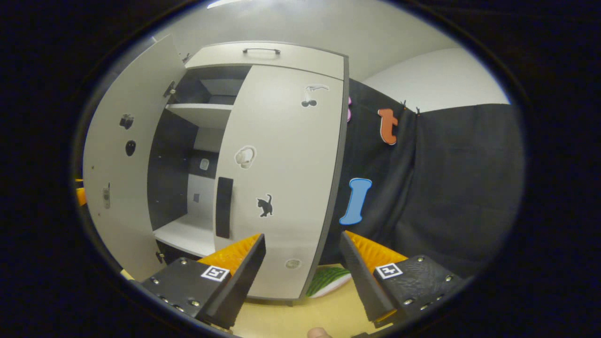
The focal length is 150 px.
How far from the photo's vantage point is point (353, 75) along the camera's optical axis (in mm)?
1977

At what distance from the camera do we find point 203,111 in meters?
0.313

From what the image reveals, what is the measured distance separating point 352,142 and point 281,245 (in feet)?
2.162

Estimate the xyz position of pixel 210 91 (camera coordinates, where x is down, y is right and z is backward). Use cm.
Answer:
(-37.7, -37.4, -45.4)

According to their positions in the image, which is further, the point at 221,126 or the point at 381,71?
the point at 381,71

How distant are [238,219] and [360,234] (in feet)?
2.656

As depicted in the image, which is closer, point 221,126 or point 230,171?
point 230,171

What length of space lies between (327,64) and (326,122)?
238 mm

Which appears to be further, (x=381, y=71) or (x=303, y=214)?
(x=381, y=71)

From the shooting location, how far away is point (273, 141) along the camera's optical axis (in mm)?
293

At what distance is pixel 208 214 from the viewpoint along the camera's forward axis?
52.0cm

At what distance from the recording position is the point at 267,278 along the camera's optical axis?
0.992 feet

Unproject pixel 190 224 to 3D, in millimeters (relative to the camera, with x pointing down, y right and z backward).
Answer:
(220, -406, -416)

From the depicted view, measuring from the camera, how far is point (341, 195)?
29.81 inches

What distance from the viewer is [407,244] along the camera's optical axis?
719 mm

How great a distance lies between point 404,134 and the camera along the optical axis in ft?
2.769

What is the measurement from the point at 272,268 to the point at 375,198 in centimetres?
74.9

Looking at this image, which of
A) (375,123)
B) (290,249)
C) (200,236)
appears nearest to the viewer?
(290,249)

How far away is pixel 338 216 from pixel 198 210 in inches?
27.28

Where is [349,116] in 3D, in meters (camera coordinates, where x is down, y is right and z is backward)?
(-0.342, 0.263, -0.728)

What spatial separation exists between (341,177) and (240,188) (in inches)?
22.53

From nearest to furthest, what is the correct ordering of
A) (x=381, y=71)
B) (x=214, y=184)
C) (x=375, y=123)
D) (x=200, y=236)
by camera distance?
(x=200, y=236)
(x=214, y=184)
(x=375, y=123)
(x=381, y=71)

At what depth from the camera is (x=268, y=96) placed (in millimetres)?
288
